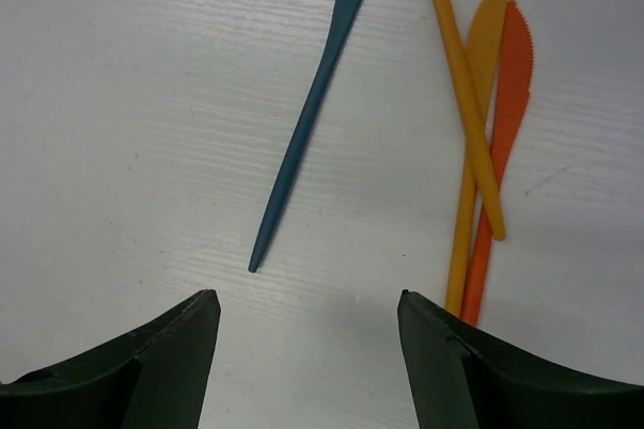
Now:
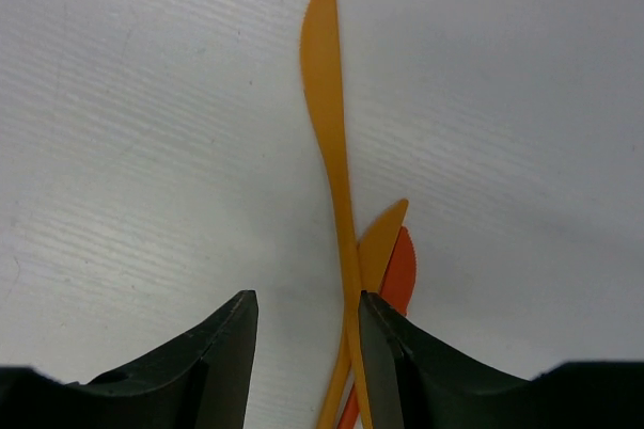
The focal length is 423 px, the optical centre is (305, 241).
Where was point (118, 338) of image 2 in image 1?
[268, 167]
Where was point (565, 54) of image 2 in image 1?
out of view
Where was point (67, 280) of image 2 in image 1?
[227, 119]
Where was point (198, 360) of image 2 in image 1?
on the gripper
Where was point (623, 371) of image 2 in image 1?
on the gripper
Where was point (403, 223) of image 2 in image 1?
out of view
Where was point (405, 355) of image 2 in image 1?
on the gripper
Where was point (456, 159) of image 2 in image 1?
out of view
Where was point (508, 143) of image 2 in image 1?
out of view
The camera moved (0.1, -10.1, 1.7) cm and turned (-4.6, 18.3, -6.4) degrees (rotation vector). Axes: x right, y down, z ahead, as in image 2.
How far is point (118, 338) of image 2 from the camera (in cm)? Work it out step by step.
Match in image 1: (268, 167)
Lens distortion: small
With the camera's turn undone = (268, 167) rotated by (4.6, -18.3, 6.4) degrees = (133, 111)
Parallax in y = 111 - 338 = -227 px
Pixels from centre = 111 - 241 = -130 px
Depth = (focal length * move down - pixels from centre * move ahead) / parallax = (423 * (-10.1) - (-130) * 1.7) / (-227) = (-4272.3 - (-221)) / (-227) = -4051.3 / (-227) = 17.8 cm
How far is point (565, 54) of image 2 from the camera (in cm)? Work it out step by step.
Match in image 1: out of view, so can't triangulate
Estimated depth ~ 14.9 cm
